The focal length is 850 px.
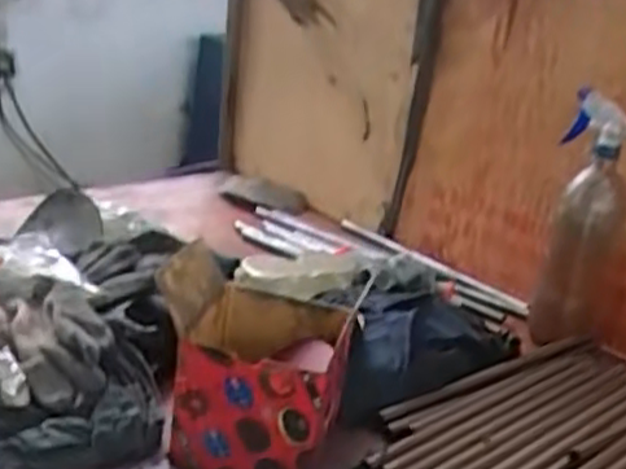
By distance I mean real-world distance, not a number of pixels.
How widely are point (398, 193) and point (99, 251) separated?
0.522m

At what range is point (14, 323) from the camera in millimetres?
758

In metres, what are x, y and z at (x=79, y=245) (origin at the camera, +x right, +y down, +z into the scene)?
(-0.248, 0.012, 0.893)

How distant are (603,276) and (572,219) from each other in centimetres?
8.7

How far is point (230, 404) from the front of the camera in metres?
0.692

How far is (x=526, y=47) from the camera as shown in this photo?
1.135 metres

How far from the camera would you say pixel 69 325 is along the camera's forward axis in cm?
73.4

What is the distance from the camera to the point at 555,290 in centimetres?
105.3

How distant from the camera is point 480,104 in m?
1.193

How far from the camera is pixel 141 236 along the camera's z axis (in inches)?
35.09

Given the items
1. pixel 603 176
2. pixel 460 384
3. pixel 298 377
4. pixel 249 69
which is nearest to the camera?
pixel 298 377

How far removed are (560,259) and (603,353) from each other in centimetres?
12.1

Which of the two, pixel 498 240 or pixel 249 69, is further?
pixel 249 69

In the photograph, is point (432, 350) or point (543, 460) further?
point (432, 350)

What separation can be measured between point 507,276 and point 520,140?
188mm

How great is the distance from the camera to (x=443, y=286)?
1093 mm

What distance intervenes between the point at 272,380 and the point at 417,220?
661mm

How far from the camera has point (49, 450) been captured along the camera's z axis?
2.243 ft

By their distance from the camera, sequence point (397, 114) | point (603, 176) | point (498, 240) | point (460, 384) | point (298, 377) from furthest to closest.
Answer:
point (397, 114) > point (498, 240) > point (603, 176) > point (460, 384) > point (298, 377)

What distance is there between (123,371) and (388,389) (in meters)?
0.276

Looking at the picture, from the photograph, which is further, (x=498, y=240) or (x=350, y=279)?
(x=498, y=240)

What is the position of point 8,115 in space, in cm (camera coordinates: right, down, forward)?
(-68.4, -26.6, 187.8)

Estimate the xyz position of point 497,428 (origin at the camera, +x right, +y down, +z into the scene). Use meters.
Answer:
(0.172, 0.182, 0.802)
